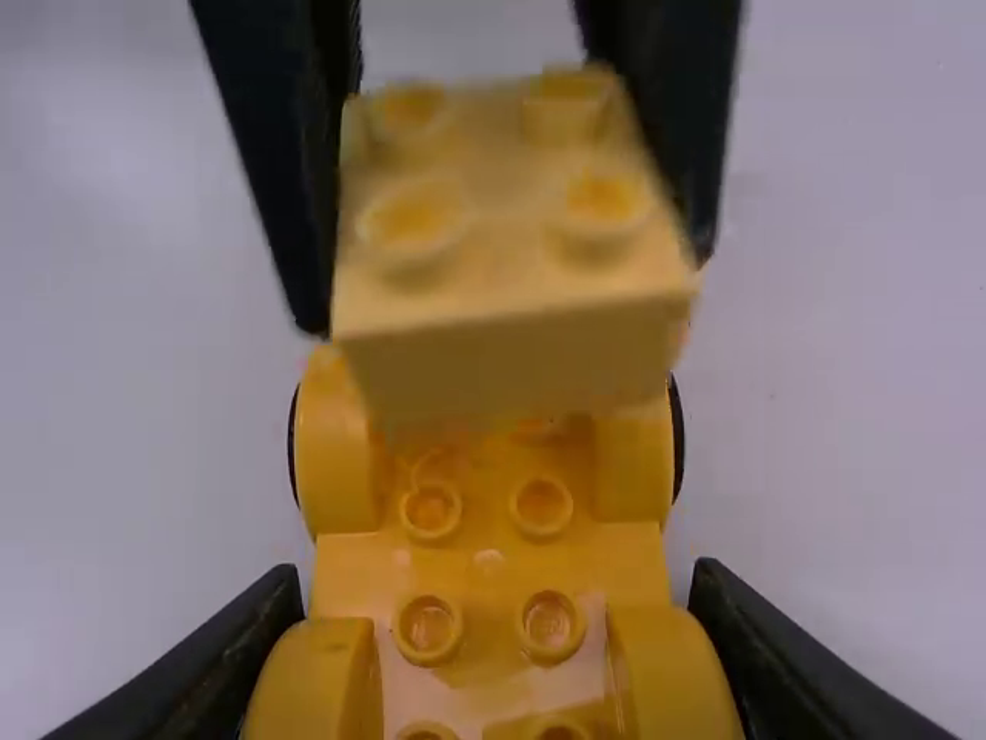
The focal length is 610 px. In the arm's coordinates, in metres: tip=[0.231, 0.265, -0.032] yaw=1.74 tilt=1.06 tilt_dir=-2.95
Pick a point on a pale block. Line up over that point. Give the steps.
Pale block: pixel (501, 295)
Going straight down, the gripper lands at: (499, 598)
Error right in the image ≈ 0.003 m
Error up in the image ≈ 0.012 m
Image right, in the arm's axes = (cos(yaw), sin(yaw)) = (cos(1.74), sin(1.74)) = (-0.168, 0.986)
Image up, in the arm's axes = (-sin(yaw), cos(yaw)) = (-0.986, -0.168)
Move = error right · image right + error up · image up = 0.003 · (-0.168, 0.986) + 0.012 · (-0.986, -0.168) = (-0.012, 0.001) m
Target = tip + move = (0.231, 0.265) + (-0.012, 0.001) = (0.219, 0.266) m
Distance to move = √((-0.012)² + 0.001²) = 0.012 m
Already lined up (within 0.02 m)? 0.012 < 0.02, so yes
